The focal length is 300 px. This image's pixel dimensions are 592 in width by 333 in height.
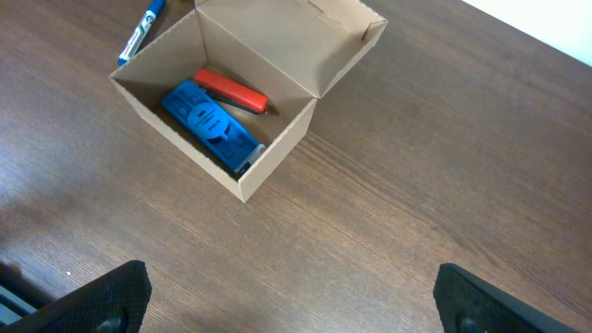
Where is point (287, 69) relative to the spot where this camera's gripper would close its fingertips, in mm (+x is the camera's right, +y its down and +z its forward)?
(-7, -147, 258)

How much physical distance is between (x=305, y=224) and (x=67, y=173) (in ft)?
1.051

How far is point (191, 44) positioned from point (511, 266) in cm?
52.9

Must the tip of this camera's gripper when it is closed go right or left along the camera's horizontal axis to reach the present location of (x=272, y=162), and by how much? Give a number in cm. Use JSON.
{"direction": "left", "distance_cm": 2.6}

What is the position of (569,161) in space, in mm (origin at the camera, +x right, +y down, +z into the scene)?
(435, -7, 468)

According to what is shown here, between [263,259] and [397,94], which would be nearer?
[263,259]

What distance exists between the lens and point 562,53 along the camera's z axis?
1.754 ft

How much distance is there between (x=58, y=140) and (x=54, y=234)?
0.126 m

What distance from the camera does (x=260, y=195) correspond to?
405 mm

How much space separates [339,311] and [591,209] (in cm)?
41.3

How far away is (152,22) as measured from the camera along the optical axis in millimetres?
462

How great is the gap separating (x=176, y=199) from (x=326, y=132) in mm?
229

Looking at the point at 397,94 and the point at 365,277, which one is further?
the point at 397,94

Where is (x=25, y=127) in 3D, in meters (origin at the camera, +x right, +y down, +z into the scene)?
(-0.363, -0.052, 0.403)

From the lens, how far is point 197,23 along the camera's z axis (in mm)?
379

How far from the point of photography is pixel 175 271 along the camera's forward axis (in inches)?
14.42

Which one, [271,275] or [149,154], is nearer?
[271,275]

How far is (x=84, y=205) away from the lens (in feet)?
1.245

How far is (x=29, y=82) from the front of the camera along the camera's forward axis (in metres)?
0.422

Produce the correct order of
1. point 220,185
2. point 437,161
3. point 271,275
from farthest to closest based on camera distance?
point 437,161 > point 220,185 > point 271,275

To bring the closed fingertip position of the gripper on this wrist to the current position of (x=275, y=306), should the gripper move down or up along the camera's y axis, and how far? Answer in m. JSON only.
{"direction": "down", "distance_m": 0.138}

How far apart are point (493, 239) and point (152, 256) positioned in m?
0.459

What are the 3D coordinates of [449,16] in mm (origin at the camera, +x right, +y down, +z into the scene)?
(281, -270, 537)

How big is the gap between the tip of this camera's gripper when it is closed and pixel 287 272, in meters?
0.301

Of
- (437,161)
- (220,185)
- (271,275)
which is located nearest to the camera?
(271,275)

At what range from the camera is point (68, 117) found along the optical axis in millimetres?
412

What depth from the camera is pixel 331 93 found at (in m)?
0.464
